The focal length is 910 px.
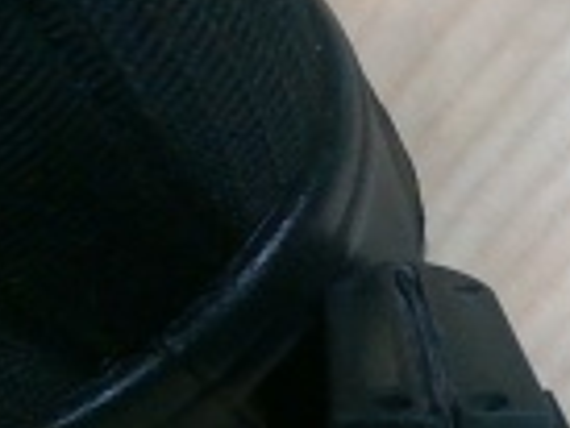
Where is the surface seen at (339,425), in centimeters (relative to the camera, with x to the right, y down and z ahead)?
(0.5, 1.8, 7.6)

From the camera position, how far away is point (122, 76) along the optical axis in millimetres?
87

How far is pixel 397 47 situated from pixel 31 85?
8.4 cm

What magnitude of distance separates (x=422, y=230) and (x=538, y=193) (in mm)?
20

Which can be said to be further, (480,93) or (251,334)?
(480,93)

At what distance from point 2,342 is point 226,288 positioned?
2.4 cm

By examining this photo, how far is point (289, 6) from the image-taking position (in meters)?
0.100

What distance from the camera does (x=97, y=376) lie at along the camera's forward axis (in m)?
0.100

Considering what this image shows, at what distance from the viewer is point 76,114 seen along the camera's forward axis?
0.086 meters

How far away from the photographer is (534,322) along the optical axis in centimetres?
13.4

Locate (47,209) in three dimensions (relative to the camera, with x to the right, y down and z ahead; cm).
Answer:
(-2.3, 0.0, 9.0)

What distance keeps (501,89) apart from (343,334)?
0.247 feet

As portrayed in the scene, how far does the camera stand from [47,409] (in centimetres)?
9.9

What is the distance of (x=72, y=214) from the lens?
0.091 m

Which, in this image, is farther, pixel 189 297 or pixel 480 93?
pixel 480 93

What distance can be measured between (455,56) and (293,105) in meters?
0.058

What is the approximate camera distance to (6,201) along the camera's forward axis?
3.43 inches

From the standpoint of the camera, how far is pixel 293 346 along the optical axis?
0.307ft

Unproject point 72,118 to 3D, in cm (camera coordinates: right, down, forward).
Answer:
(-2.0, -0.9, 8.6)

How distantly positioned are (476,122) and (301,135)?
0.052 meters
